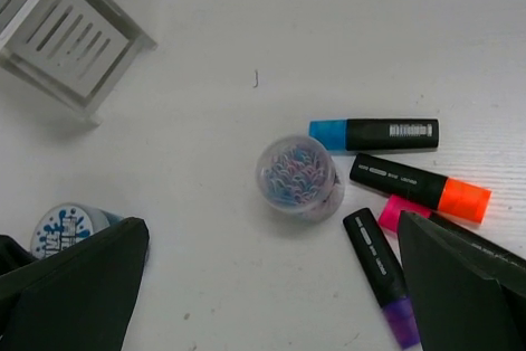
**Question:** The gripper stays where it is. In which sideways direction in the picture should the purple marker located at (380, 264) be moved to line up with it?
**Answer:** left

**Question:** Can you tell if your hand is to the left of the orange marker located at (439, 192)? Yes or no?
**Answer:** yes

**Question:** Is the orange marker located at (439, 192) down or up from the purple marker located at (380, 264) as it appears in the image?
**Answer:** up

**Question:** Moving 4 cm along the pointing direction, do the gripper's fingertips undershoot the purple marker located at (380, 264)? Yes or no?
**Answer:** yes

